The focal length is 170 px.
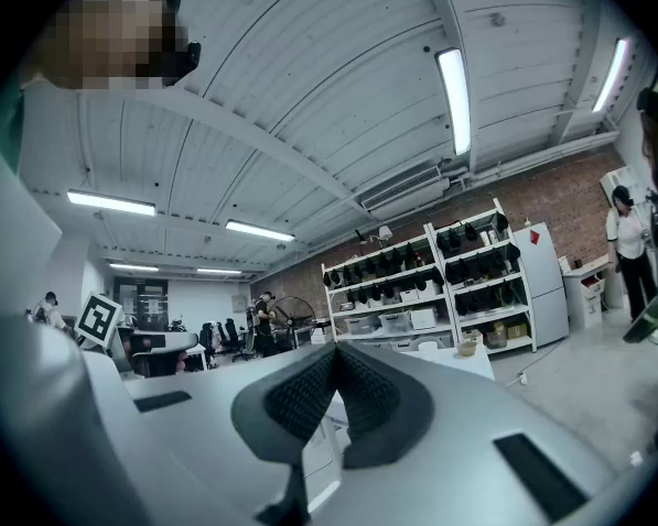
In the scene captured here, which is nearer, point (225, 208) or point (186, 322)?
point (225, 208)

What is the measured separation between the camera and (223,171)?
188.7 cm

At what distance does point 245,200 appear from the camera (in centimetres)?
260.7

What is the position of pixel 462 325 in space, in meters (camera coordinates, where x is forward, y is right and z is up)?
(1.851, 1.868, -0.875)

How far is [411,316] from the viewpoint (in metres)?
2.300

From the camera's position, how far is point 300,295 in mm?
5018

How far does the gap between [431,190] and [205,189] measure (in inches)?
145.68

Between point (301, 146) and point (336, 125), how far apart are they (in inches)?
19.95

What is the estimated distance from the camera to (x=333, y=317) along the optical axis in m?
3.308

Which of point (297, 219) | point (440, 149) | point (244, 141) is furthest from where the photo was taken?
point (297, 219)

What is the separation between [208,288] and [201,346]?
3.419 meters

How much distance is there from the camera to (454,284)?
2042 mm

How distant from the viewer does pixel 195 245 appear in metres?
3.684

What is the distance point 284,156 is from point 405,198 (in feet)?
6.846

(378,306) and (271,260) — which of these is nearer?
(378,306)

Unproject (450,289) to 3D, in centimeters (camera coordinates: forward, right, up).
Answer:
(199.9, 171.0, -37.9)

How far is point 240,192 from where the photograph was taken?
7.815 ft

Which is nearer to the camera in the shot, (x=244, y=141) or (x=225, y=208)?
(x=244, y=141)

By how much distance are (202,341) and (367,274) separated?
13.336ft

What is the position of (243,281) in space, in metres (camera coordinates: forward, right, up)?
(6.030, -3.337, -0.696)

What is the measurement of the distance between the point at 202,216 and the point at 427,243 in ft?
13.631

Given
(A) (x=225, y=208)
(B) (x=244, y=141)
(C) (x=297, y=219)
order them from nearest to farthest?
(B) (x=244, y=141), (A) (x=225, y=208), (C) (x=297, y=219)

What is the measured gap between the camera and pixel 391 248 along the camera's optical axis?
8.558ft
